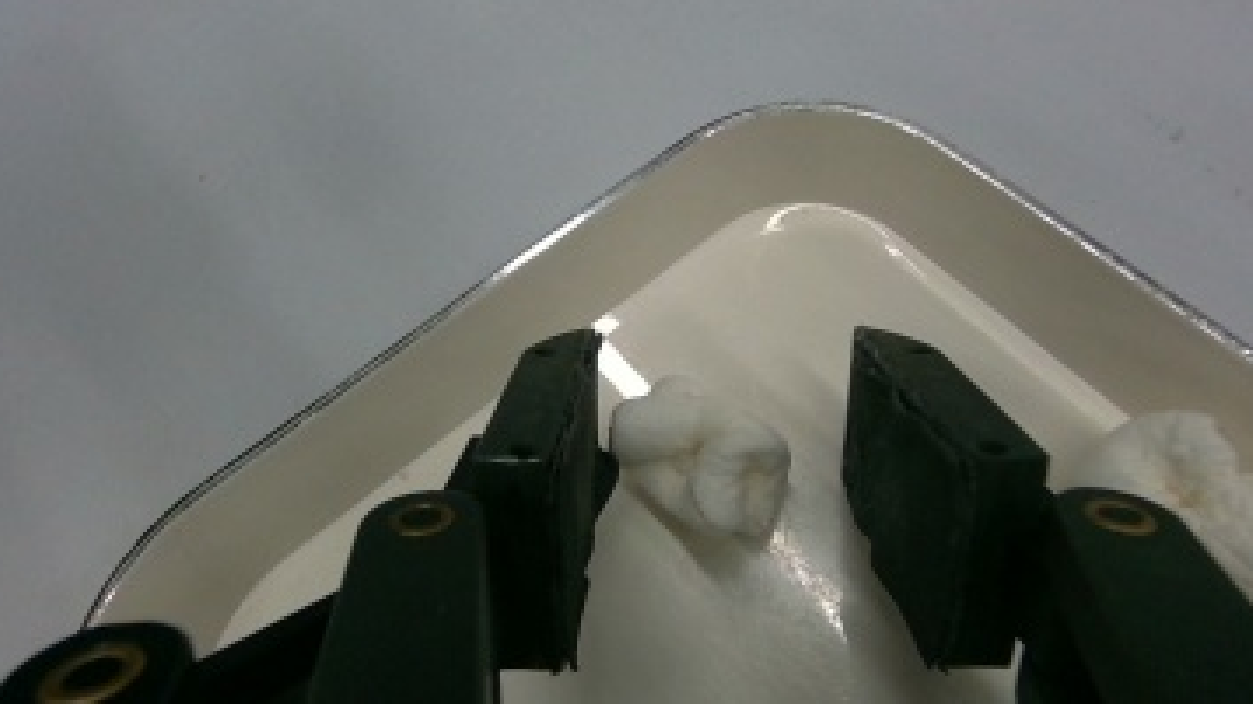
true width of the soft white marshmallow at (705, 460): 16 mm.
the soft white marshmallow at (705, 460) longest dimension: 26 mm.
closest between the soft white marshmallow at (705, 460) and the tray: The soft white marshmallow.
